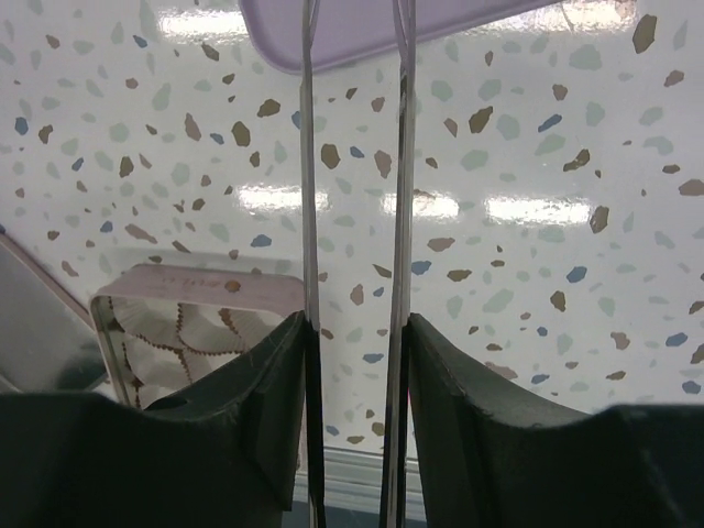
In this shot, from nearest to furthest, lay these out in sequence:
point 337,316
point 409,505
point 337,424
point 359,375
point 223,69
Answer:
point 223,69, point 337,316, point 359,375, point 337,424, point 409,505

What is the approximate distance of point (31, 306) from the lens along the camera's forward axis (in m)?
0.450

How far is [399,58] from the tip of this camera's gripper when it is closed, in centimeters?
21.4

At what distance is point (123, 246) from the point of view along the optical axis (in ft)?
1.303

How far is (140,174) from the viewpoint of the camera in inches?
14.24

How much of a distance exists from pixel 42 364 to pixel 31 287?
0.347ft

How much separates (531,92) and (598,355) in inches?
8.73

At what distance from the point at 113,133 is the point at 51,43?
2.93 inches

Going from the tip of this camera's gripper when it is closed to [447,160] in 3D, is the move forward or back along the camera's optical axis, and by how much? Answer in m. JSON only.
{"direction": "forward", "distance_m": 0.165}

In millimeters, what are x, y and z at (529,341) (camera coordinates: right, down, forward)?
(144, 60, 367)

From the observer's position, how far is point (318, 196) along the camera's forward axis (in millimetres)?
344

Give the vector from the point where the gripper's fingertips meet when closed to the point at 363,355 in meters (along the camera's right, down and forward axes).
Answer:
(0.004, 0.061, 0.254)

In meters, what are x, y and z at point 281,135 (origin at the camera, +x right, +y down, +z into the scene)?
(-0.060, -0.102, 0.327)

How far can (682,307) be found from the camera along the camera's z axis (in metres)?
0.331

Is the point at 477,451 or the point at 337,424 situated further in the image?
the point at 337,424

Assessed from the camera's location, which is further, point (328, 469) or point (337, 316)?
point (328, 469)

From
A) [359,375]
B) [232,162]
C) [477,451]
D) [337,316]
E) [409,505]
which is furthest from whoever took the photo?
[409,505]

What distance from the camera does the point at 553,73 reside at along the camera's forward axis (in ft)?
0.913

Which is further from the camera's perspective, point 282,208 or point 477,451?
point 282,208

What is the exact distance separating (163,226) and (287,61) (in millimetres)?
181

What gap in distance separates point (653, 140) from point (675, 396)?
0.223m

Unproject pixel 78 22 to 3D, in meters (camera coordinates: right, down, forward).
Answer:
(-0.209, -0.184, 0.316)

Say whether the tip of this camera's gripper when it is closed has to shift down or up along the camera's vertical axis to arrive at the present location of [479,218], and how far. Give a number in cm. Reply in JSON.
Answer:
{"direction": "up", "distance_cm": 5.8}

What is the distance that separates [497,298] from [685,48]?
0.203 m

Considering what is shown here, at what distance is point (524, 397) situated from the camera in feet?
0.253

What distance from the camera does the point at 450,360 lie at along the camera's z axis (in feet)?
0.325

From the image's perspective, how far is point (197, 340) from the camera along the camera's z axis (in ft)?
1.278
